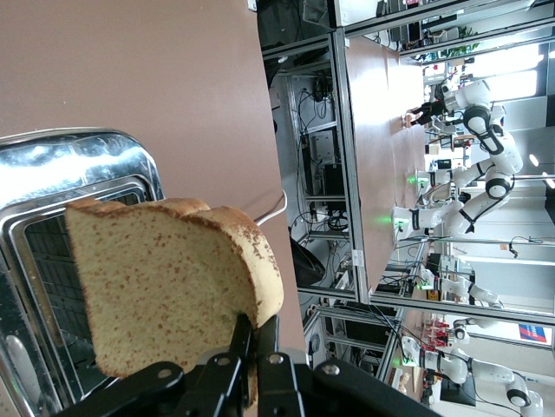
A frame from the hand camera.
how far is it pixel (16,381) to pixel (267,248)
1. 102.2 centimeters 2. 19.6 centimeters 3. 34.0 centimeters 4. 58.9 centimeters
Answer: 2
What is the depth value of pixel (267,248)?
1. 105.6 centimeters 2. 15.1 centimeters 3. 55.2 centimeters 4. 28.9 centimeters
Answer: 2
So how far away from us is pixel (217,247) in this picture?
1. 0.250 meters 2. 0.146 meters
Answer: 2
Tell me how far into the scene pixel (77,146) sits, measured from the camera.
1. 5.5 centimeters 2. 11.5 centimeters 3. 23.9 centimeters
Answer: 3
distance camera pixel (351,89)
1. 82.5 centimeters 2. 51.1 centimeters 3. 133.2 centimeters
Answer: 3
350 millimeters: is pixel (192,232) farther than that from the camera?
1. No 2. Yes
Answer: 1
